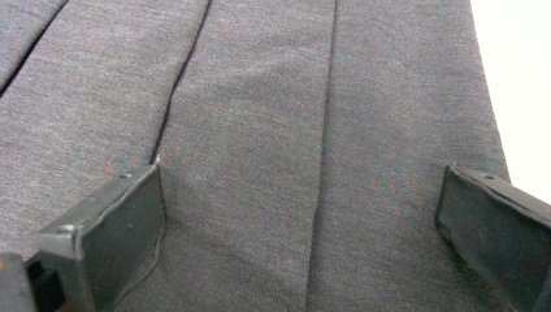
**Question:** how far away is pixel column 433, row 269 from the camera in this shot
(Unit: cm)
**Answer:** 8.6 cm

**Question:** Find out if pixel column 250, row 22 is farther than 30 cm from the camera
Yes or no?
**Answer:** No

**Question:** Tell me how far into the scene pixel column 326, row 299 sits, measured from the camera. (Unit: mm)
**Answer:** 83 mm

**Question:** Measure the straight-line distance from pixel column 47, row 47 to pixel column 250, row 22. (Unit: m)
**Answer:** 0.083 m

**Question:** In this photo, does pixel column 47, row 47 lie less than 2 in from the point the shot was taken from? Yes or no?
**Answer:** No

